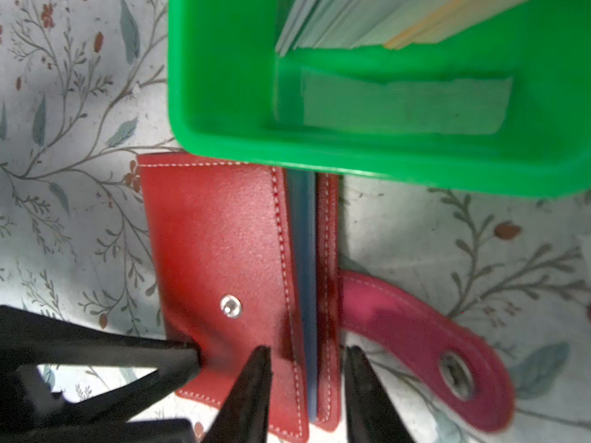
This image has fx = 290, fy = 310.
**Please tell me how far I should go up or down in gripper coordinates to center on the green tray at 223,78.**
up 7.8 cm

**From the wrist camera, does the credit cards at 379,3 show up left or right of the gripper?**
right

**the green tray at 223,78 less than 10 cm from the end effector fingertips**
yes

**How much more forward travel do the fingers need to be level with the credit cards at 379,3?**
0.9 cm

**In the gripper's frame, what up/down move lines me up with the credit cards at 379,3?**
up 9.4 cm

